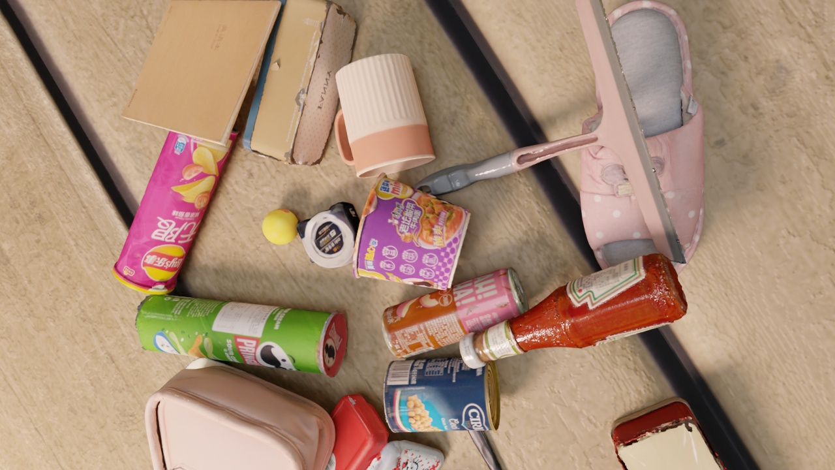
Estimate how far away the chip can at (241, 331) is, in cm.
68.1
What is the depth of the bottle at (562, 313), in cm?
54.3
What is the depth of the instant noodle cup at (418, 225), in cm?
60.3
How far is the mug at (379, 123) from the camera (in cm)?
62.0
